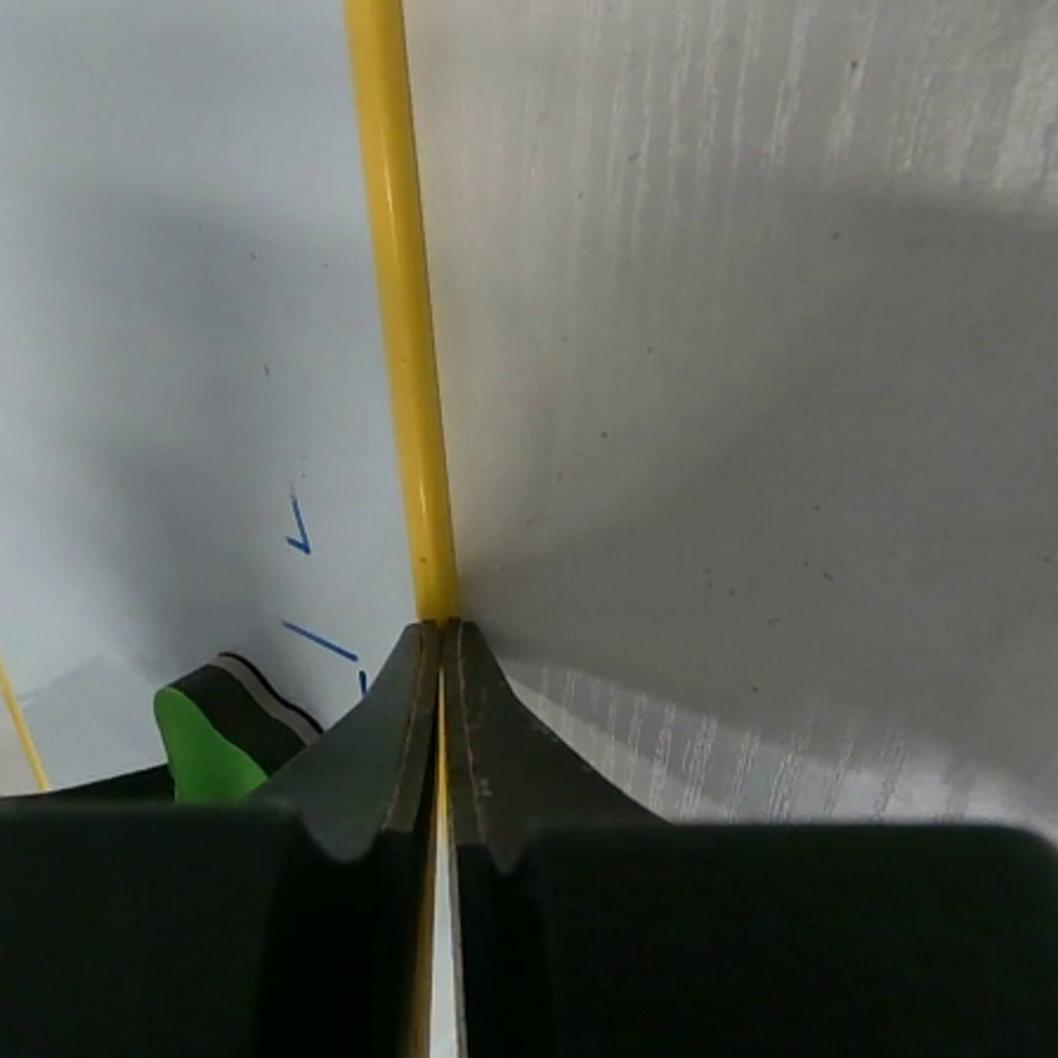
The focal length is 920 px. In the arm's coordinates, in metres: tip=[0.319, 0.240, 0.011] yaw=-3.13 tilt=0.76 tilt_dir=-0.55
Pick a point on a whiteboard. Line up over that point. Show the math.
Whiteboard: at (88, 164)
Spot straight below the gripper: (457, 635)
Error right in the image: about -0.081 m
Error up in the image: about 0.068 m
Image right, in the arm's axes = (cos(yaw), sin(yaw)) = (cos(-3.13), sin(-3.13)) = (-1.000, -0.012)
Image up, in the arm's axes = (-sin(yaw), cos(yaw)) = (0.012, -1.000)
Move = error right * image right + error up * image up = -0.081 * (-1.000, -0.012) + 0.068 * (0.012, -1.000) = (0.082, -0.067) m
New position = tip + move = (0.319, 0.240) + (0.082, -0.067) = (0.401, 0.173) m
Length of the move = sqrt(0.082^2 + (-0.067)^2) = 0.106 m
Lined up before the move (within 0.02 m)? 0.106 >= 0.02, so no
